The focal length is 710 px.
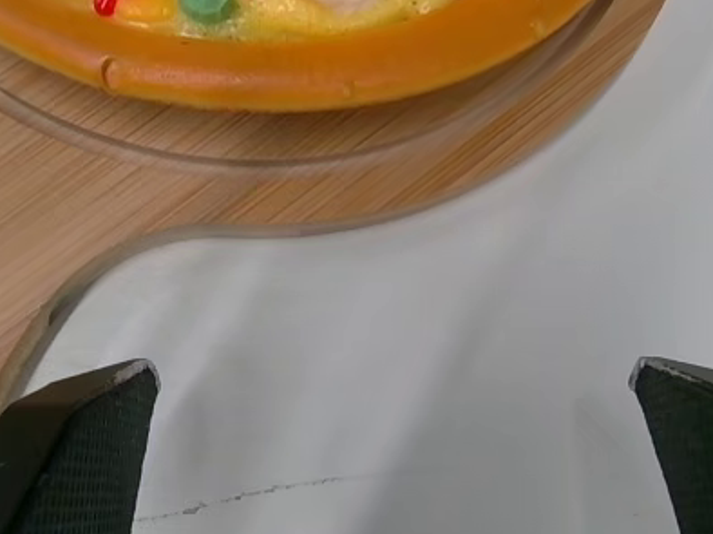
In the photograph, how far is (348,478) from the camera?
5.16 inches

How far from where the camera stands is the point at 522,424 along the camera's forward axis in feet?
0.453

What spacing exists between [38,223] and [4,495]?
0.253ft

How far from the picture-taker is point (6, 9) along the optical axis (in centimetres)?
11.6

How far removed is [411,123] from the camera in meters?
0.142

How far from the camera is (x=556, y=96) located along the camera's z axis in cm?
14.8

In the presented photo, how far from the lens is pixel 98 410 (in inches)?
3.15

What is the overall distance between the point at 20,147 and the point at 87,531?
0.273 ft

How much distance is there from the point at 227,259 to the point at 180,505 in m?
0.047

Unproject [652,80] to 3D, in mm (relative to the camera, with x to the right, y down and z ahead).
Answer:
(66, -42, 162)

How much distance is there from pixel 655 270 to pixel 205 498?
103mm

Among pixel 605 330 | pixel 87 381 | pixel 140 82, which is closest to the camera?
pixel 87 381

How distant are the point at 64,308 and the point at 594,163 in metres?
0.112

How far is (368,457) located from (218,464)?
0.028m

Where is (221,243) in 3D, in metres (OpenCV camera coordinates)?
(-0.026, -0.004, 0.139)

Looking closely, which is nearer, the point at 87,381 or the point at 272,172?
the point at 87,381

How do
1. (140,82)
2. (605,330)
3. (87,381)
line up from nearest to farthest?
(87,381) → (140,82) → (605,330)

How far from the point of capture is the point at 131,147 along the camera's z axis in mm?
134

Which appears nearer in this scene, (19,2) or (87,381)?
(87,381)

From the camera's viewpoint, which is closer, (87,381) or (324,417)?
(87,381)

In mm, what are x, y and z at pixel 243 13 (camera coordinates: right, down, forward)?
(-19, -43, 121)

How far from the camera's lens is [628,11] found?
0.155 metres

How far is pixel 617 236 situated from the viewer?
151mm
